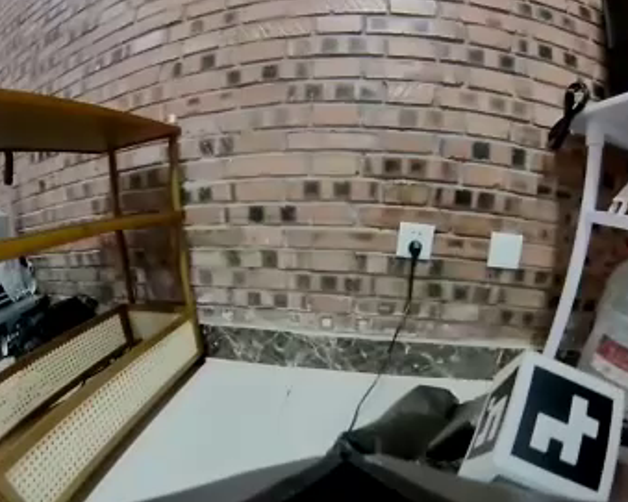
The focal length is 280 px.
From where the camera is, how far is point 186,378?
28.28 inches

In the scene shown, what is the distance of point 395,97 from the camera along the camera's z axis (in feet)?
2.130

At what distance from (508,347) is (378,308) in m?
0.407

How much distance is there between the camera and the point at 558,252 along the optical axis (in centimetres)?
61.7

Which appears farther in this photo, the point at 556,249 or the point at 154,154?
the point at 154,154

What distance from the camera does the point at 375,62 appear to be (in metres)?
0.643

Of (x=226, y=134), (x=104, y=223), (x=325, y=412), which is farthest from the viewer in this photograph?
(x=226, y=134)

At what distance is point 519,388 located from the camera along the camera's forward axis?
0.104 m

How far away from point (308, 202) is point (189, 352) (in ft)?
1.714

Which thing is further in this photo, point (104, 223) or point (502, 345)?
point (502, 345)

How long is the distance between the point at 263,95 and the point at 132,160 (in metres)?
0.440

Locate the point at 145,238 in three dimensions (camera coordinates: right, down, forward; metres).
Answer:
(-0.524, -0.059, 0.833)

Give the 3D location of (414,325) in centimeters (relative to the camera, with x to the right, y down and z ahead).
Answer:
(27.7, 19.8, 72.2)

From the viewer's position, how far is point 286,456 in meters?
0.460

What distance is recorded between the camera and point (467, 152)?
63.6cm

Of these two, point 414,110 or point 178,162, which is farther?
point 178,162

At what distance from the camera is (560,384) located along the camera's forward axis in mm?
98

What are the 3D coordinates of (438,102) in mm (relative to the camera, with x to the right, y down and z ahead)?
(286, -369, 632)

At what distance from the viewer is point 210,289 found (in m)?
0.819

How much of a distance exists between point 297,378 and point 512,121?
34.99 inches

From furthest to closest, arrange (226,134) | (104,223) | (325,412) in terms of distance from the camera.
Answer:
1. (226,134)
2. (325,412)
3. (104,223)

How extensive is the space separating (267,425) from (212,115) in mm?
791

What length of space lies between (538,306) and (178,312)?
104.6cm
